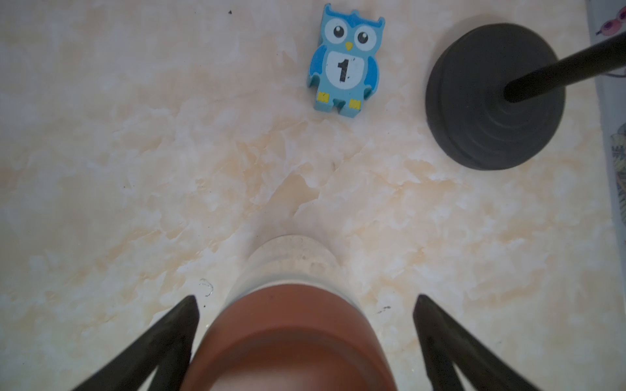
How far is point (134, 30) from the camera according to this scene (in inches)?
6.82

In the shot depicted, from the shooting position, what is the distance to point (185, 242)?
0.596 feet

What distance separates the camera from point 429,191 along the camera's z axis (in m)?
0.19

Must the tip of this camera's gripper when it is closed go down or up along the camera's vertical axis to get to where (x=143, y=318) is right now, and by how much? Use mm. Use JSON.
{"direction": "down", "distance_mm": 51}

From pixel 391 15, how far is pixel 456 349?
220 mm

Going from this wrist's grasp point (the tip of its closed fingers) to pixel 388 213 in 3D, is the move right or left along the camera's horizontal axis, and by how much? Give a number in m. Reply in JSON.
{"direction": "right", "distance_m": 0.072}

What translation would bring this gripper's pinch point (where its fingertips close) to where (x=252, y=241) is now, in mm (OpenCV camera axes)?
(-46, -8, 90)

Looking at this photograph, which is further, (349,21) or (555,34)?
(555,34)

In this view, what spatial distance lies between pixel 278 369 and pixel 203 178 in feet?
0.48

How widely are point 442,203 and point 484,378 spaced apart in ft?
0.52

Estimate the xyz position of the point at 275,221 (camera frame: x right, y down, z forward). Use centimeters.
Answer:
(-2.6, 2.7, 18.6)

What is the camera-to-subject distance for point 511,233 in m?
0.20

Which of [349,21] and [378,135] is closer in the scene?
[349,21]

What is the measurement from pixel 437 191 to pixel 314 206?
11.1cm

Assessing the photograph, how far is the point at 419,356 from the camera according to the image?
7.88 inches

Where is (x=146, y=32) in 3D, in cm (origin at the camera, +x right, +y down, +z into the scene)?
(-12.7, -11.6, 17.4)

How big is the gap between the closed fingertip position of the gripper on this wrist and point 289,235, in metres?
0.09

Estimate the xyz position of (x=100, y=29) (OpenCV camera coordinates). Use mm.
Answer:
(-161, -116, 171)

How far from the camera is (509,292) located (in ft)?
0.67

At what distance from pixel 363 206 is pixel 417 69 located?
0.12m

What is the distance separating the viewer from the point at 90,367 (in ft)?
0.59

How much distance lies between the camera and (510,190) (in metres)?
0.20

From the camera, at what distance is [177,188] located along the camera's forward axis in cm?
17.9

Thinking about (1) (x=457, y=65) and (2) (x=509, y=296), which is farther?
(2) (x=509, y=296)

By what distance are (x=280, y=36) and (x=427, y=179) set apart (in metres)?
0.17
